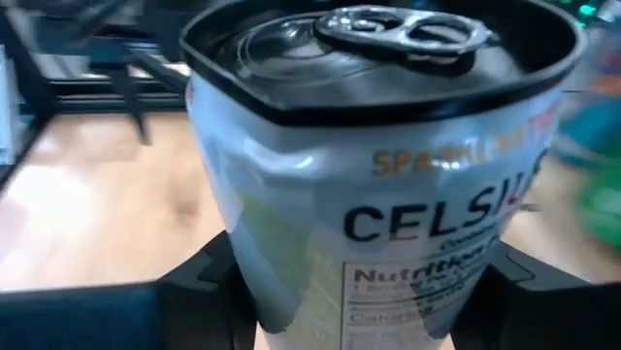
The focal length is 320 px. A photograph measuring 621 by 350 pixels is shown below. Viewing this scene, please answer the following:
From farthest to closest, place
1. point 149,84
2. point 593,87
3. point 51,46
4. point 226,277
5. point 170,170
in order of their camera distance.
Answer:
1. point 149,84
2. point 170,170
3. point 593,87
4. point 51,46
5. point 226,277

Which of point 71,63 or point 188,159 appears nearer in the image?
point 188,159

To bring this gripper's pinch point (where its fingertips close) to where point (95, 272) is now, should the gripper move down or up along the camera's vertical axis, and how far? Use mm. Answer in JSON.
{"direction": "down", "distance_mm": 79}

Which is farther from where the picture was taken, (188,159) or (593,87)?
(188,159)

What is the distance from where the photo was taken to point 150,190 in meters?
0.393

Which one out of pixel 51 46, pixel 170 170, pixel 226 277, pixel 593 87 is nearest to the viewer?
pixel 226 277

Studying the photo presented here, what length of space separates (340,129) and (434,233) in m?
0.025

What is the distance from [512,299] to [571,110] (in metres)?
0.241

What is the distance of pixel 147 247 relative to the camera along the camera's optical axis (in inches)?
13.21

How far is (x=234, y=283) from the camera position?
0.075 meters

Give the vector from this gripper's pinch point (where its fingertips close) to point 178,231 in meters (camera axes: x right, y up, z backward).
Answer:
(-0.160, -0.045, -0.242)

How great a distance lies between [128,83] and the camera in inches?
9.36

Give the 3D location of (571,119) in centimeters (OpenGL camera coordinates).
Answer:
(19.2, 4.1, -23.2)

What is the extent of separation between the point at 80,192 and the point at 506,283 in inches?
17.85

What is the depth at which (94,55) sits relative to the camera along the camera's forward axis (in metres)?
0.216

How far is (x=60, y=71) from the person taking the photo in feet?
1.688

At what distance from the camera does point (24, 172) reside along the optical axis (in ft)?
1.311

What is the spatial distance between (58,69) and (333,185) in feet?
2.128

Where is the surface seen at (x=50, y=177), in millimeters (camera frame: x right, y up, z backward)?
(-331, -4, -397)

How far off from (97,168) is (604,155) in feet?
1.696

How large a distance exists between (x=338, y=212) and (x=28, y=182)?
490mm

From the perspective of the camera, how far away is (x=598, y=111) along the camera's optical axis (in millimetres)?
216

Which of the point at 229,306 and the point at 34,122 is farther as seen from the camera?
the point at 34,122

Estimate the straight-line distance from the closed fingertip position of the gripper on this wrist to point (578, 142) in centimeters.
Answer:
22.5

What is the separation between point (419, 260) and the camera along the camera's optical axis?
0.057 m

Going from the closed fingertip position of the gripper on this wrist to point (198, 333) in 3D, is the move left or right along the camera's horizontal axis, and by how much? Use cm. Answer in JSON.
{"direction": "left", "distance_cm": 3.2}

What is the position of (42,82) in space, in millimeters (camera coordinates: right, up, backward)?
(-391, 134, -454)
